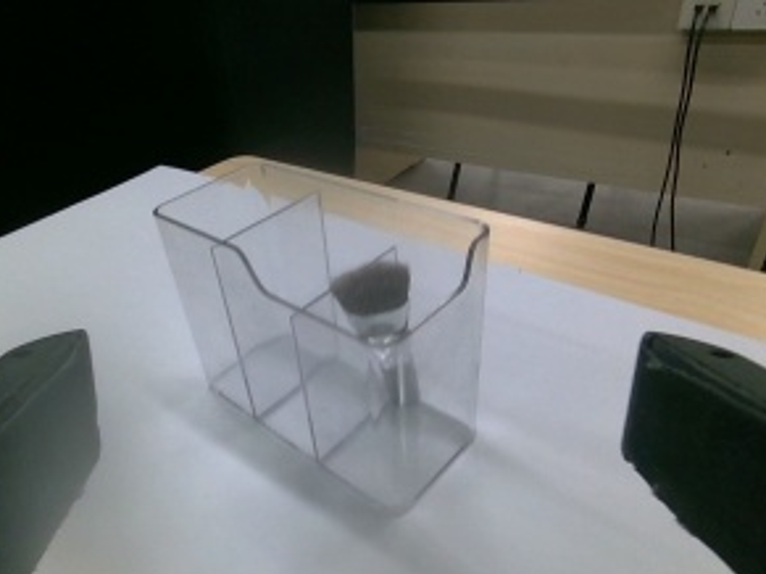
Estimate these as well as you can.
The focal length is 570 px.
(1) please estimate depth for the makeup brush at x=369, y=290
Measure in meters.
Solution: 0.150 meters.
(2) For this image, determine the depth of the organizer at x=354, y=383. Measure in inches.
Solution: 7.5 inches.
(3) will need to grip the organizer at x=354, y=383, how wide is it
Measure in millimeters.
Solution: 133 millimeters.
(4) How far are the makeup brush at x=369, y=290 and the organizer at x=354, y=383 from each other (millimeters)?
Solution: 50 millimeters.
